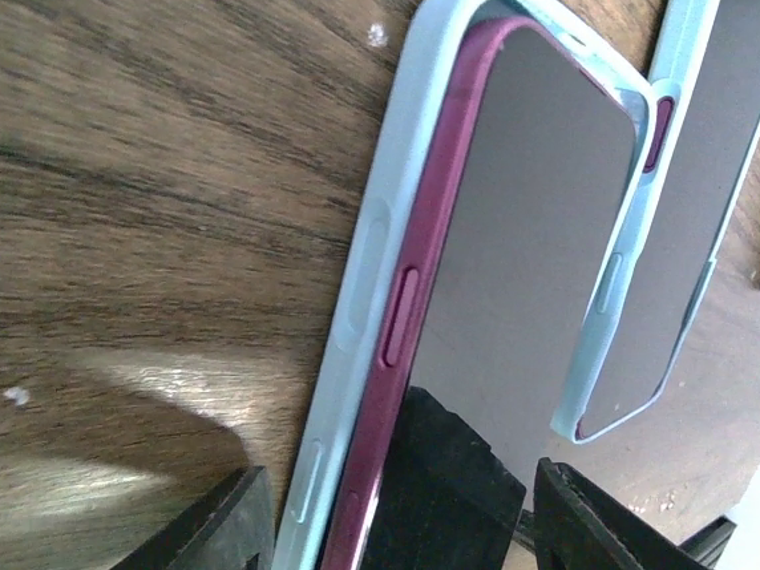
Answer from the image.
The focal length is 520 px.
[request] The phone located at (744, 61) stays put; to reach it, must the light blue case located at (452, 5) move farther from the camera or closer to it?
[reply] Farther
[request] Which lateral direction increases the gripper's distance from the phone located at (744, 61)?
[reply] Left
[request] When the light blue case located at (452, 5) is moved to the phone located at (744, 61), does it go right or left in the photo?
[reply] Right
